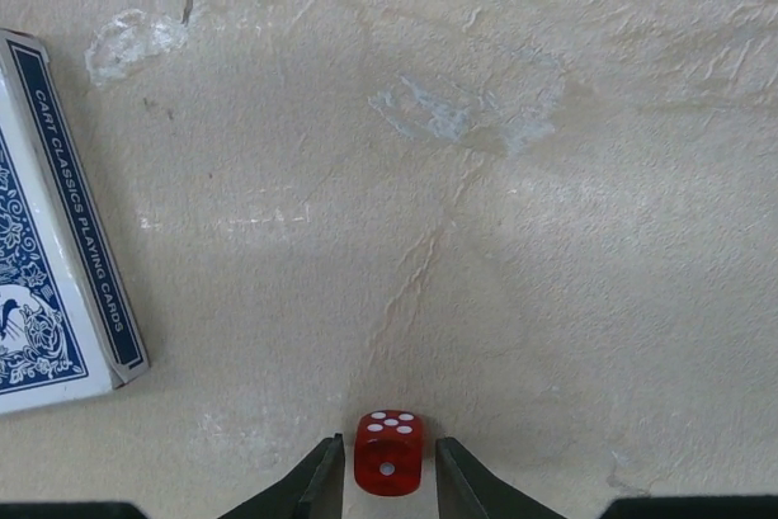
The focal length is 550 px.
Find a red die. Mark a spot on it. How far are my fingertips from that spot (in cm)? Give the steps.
Where the fingertips would meet: pixel (389, 447), depth ≈ 14.6 cm
Red die: pixel (390, 428), depth ≈ 14.6 cm
Forward = object depth - fingertip depth = 14.6 - 14.6 = 0.0 cm
Right of the fingertips ≈ 0.0 cm
Down from the fingertips ≈ -0.5 cm
Straight-line distance = √(forward² + right² + down²) = √(0.0² + 0.0² + (-0.5)²) = 0.5 cm
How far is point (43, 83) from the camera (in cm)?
13.7
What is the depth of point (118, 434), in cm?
16.5
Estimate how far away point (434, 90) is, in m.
0.136
